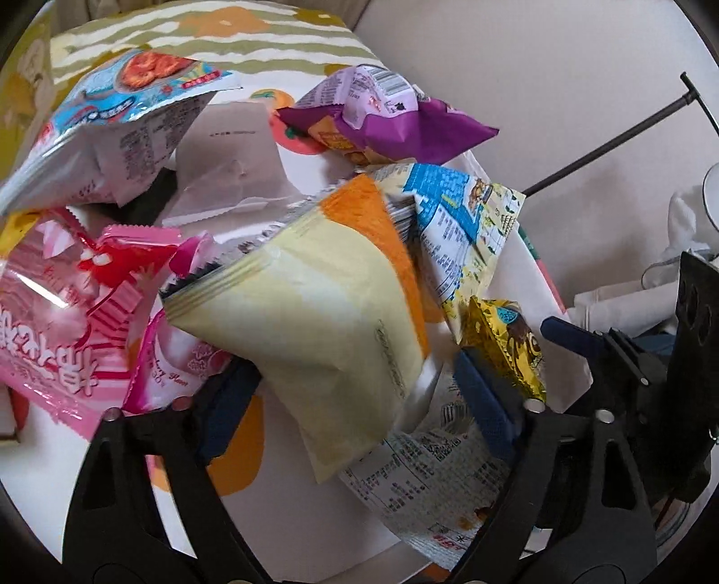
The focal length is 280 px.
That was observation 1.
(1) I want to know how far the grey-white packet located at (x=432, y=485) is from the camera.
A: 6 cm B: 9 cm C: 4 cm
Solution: B
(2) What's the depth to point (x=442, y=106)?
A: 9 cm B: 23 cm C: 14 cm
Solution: C
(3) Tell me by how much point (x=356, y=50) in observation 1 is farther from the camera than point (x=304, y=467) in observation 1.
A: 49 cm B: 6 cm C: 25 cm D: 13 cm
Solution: A
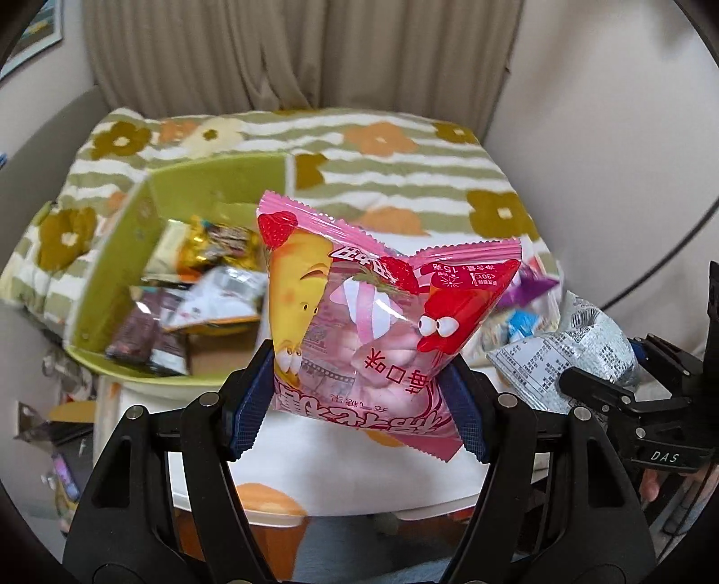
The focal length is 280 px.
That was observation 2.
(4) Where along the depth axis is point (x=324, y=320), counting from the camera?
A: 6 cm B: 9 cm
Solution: B
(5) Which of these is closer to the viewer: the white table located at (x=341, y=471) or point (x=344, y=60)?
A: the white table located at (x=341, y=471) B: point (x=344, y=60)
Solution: A
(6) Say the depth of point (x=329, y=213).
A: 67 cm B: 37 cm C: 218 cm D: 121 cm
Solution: A
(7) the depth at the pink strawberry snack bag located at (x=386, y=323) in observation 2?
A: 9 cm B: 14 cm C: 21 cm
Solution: A
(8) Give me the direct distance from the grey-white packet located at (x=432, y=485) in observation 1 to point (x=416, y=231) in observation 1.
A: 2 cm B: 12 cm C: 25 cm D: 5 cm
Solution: B
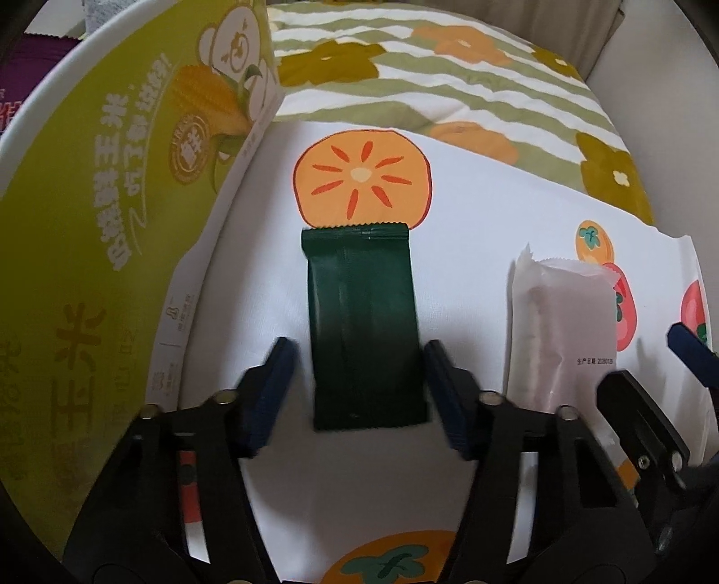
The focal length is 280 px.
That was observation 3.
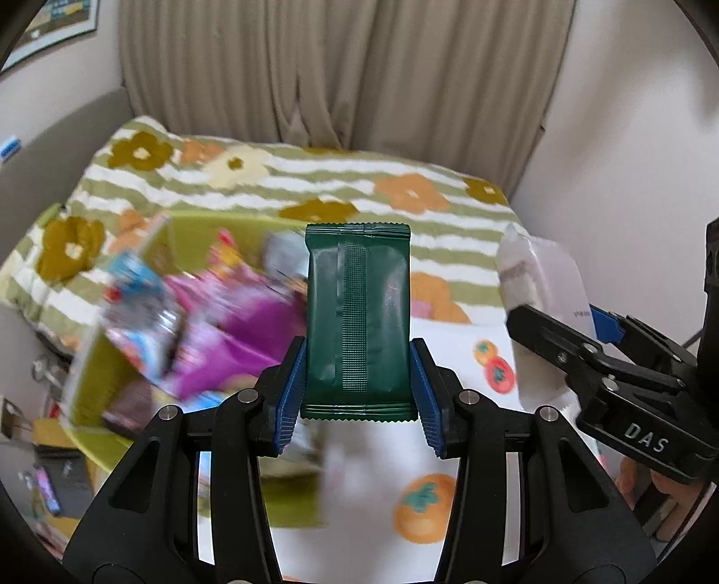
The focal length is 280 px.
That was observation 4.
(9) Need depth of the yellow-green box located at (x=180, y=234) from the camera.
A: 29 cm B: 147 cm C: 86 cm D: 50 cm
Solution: A
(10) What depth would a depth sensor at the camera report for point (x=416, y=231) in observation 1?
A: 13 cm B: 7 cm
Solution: A
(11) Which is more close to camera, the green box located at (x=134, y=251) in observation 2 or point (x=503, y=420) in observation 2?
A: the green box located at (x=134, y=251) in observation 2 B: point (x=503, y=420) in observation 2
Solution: B
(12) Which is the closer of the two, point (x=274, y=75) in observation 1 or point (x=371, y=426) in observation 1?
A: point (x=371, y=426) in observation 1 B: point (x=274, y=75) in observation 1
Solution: A
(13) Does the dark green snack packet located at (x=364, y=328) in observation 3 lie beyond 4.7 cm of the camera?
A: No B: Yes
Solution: B
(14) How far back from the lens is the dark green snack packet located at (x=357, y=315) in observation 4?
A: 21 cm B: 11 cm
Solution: B
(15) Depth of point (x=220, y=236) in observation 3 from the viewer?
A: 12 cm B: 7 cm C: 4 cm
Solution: A
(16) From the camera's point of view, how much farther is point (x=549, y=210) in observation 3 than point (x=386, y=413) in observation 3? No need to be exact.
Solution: 4 cm.
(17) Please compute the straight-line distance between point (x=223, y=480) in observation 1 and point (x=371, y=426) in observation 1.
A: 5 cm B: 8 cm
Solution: B
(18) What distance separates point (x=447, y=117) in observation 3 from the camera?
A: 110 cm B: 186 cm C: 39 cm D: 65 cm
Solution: C
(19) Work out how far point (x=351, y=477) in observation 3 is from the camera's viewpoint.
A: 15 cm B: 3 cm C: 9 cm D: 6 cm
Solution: C
